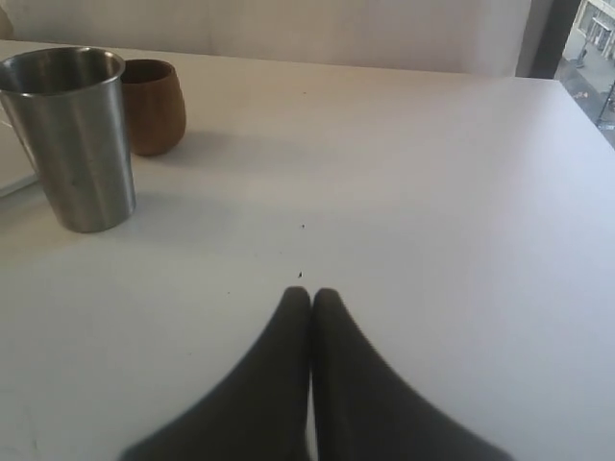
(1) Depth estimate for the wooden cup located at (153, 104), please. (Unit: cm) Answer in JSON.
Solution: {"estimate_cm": 42.2}
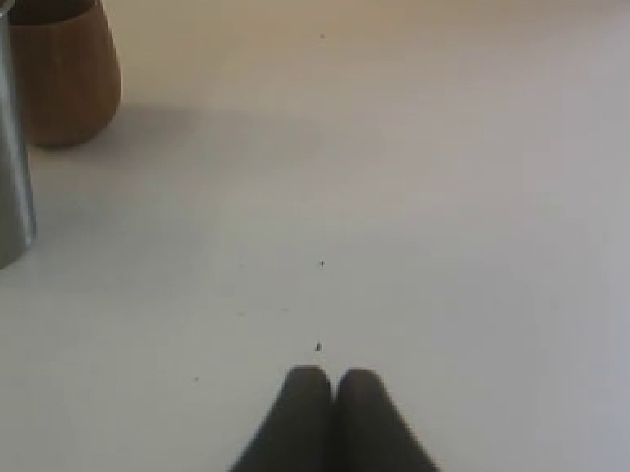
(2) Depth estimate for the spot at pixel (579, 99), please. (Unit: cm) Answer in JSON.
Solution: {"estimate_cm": 52.9}
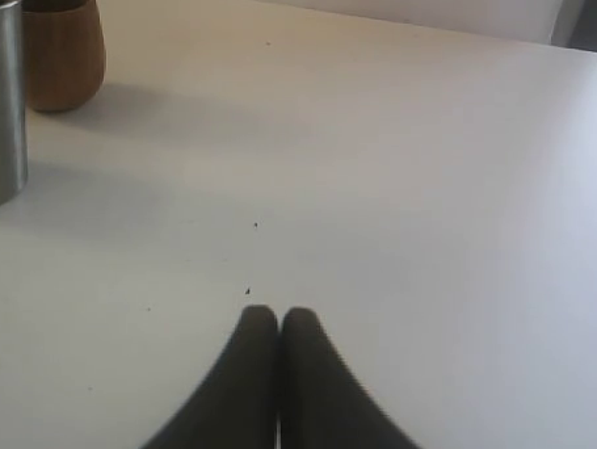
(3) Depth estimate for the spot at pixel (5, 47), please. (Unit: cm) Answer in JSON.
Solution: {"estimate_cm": 31.0}
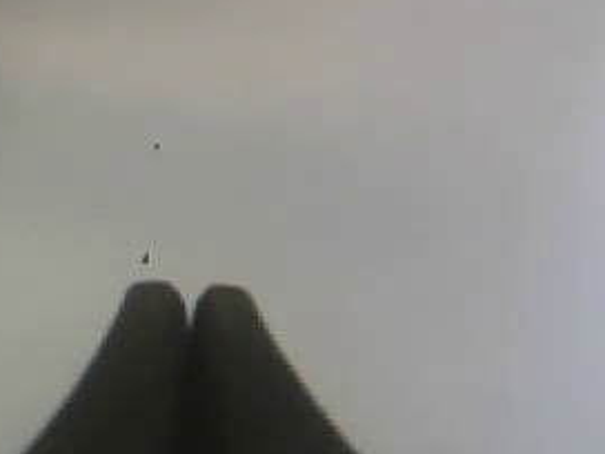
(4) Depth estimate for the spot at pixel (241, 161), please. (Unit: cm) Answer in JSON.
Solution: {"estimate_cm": 38.0}
